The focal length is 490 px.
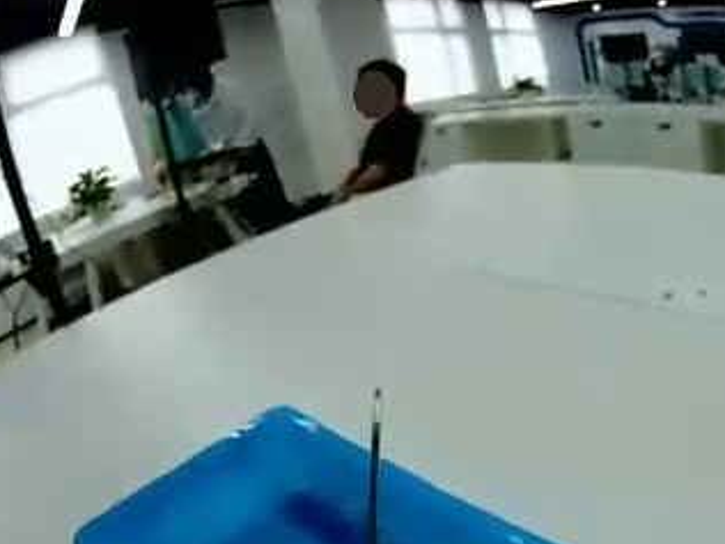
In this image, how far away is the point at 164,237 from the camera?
102.51 inches

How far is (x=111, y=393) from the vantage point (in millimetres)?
394

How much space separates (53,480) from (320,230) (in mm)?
578

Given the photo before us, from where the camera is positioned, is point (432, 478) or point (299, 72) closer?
point (432, 478)

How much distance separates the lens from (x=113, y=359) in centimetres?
46.9

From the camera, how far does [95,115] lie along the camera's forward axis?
3629 millimetres

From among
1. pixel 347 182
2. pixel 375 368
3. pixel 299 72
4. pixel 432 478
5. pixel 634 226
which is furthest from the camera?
pixel 299 72

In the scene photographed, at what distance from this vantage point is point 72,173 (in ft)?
11.708

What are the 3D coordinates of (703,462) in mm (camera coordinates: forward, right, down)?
(183, 170, 89)

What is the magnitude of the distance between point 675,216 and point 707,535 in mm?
495

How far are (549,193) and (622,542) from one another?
65.1 cm

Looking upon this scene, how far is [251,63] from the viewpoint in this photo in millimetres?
4239

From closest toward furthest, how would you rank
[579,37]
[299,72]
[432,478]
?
[432,478]
[299,72]
[579,37]

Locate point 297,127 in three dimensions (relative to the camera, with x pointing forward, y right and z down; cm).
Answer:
(453.7, -62.9, -141.5)

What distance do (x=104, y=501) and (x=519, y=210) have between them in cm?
62.1

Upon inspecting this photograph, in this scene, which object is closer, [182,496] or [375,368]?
[182,496]

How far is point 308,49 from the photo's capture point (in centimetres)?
379.5

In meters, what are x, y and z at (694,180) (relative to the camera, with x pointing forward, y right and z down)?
(0.684, 0.567, -0.177)

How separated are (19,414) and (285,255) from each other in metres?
0.415

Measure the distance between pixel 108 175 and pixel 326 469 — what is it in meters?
3.212

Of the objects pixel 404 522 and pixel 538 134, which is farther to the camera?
pixel 538 134

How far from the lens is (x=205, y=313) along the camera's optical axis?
53.5 cm

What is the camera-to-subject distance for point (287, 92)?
14.599 ft
